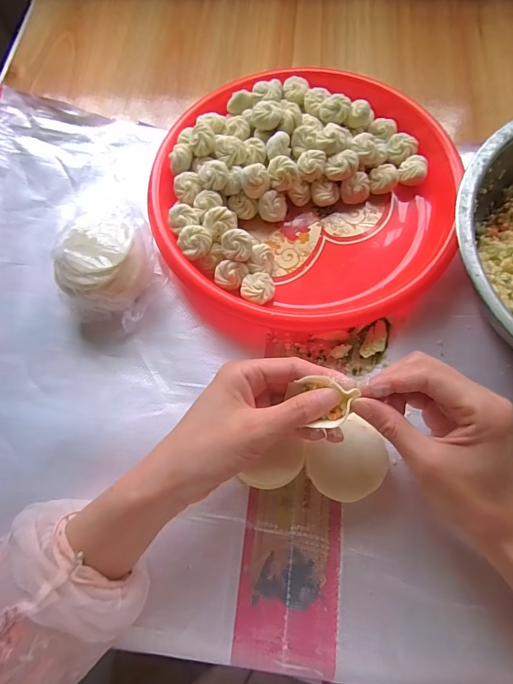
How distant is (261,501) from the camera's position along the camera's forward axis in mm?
303

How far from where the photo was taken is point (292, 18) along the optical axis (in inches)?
19.57

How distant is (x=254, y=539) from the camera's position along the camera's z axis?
0.293 metres

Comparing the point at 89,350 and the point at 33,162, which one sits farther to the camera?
the point at 33,162

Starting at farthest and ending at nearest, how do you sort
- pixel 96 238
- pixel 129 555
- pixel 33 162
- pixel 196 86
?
pixel 196 86, pixel 33 162, pixel 96 238, pixel 129 555

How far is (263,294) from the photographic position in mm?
344

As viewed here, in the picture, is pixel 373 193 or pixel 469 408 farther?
pixel 373 193

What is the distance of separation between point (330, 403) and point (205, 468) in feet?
0.294

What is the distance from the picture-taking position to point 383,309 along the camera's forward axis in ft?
1.050

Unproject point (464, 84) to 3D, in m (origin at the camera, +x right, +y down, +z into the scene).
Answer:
(0.251, -0.311, 0.453)

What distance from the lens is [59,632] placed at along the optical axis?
214 millimetres

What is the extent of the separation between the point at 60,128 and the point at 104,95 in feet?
0.276

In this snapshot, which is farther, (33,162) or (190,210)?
(33,162)

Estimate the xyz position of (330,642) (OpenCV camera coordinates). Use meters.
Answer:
(0.053, 0.215, 0.269)

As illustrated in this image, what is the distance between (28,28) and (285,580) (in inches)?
28.70

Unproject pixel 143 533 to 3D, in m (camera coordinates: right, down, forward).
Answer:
(-0.073, 0.123, 0.242)

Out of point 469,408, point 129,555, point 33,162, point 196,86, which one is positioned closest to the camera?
point 469,408

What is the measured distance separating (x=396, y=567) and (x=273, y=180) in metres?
0.348

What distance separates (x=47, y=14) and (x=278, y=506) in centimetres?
68.8

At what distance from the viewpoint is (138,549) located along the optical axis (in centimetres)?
25.1

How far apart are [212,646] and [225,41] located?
2.125 feet

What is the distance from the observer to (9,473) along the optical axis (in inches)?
12.17

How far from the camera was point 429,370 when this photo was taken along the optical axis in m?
0.235
